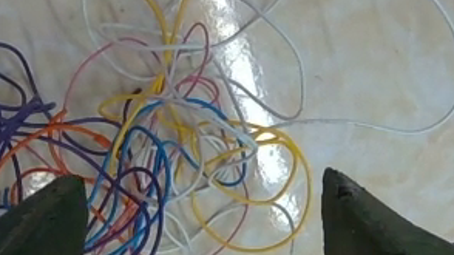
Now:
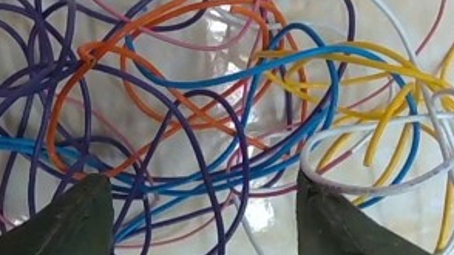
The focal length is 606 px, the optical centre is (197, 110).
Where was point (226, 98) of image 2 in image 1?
moved
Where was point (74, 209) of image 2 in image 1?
on the gripper
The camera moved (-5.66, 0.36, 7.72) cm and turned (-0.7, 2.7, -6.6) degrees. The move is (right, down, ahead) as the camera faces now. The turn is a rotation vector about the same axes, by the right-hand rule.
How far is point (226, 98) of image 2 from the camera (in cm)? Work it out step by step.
Match in image 1: it moved, so can't triangulate
Depth ~ 20.9 cm
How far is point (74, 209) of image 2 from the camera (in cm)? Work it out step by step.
Match in image 1: it moves with the camera, so can't triangulate
Depth ~ 11.6 cm
